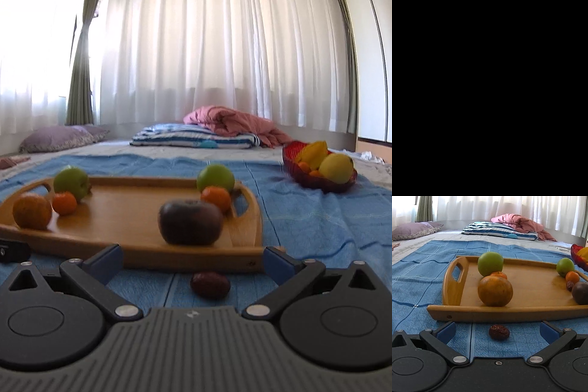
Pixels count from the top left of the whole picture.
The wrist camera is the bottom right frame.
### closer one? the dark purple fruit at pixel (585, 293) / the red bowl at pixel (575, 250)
the dark purple fruit

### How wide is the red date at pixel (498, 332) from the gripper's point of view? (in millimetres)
around 26 millimetres

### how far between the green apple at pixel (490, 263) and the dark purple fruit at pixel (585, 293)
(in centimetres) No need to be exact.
around 20 centimetres

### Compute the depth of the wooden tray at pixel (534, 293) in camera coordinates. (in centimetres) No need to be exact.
around 26 centimetres

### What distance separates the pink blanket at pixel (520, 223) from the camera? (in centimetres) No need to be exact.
around 107 centimetres

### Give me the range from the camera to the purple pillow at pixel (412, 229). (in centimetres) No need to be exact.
around 90 centimetres

